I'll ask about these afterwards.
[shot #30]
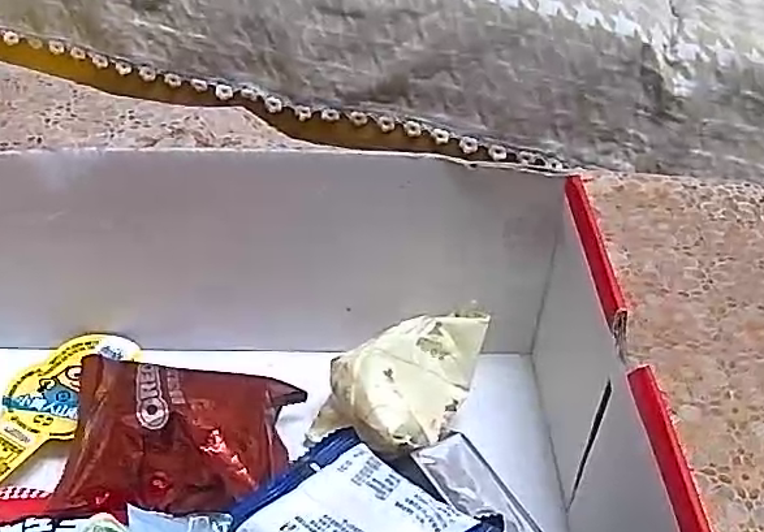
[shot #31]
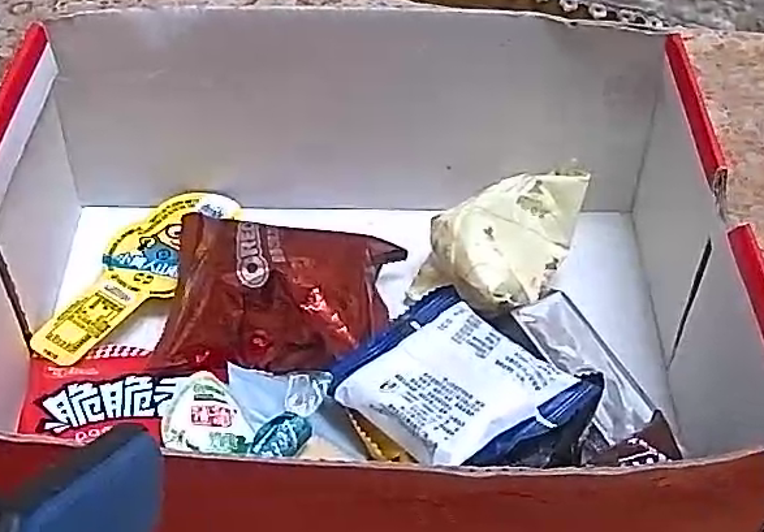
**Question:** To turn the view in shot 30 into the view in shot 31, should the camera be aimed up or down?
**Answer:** down

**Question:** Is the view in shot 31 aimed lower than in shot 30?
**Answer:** yes

